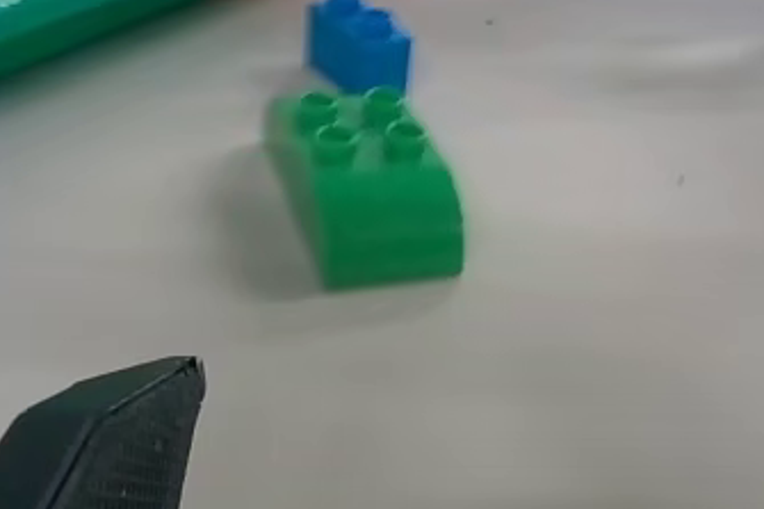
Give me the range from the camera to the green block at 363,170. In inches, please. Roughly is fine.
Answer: 8 inches
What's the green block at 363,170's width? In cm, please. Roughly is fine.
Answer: 4 centimetres
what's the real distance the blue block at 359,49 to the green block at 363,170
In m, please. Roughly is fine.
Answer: 0.07 metres
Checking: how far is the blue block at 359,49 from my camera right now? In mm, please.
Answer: 247 millimetres
